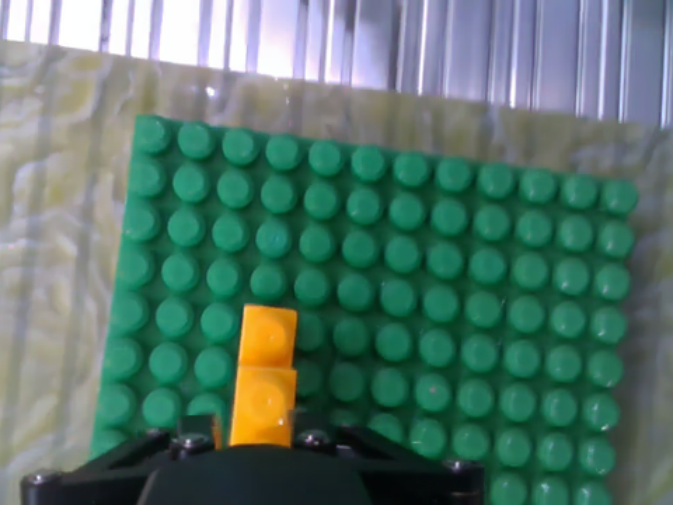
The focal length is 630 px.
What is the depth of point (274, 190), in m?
0.454
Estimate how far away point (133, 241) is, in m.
0.451
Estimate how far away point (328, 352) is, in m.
0.456
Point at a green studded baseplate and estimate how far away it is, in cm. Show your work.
Pixel: (439, 260)
Endpoints: (117, 283), (615, 347)
Size in pixels = sqrt((615 - 117)^2 + (347 - 283)^2) = 502 px
Real size: about 37.2 cm
Distance = focal length * real size / size in pixels = 630 * 37.2 / 502 = 46.7 cm
